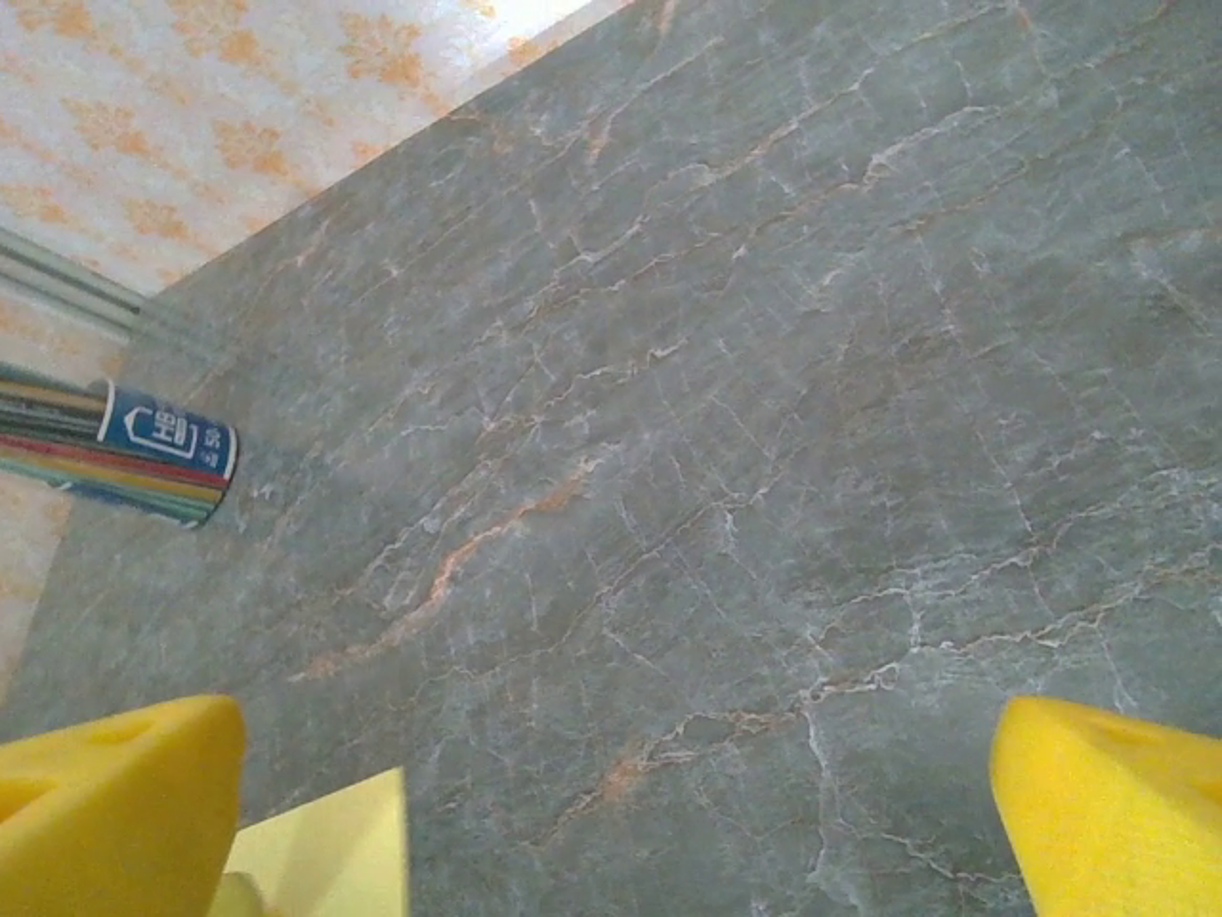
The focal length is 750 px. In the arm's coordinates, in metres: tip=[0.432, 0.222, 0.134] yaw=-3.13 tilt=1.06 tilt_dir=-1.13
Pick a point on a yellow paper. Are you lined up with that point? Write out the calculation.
Yellow paper: at (329, 858)
Spot straight below the gripper: (912, 772)
Error right in the image ≈ -0.221 m
Error up in the image ≈ -0.023 m
Image right, in the arm's axes = (cos(yaw), sin(yaw)) = (cos(-3.13), sin(-3.13)) = (-1.000, -0.012)
Image up, in the arm's axes = (-sin(yaw), cos(yaw)) = (0.012, -1.000)
Move = error right × image right + error up × image up = -0.221 × (-1.000, -0.012) + (-0.023) × (0.012, -1.000) = (0.221, 0.026) m
Goal = tip + move = (0.432, 0.222) + (0.221, 0.026) = (0.653, 0.248) m
Length of the move = √(0.221² + 0.026²) = 0.223 m
Lined up (within 0.02 m)? 0.223 ≥ 0.02, so no
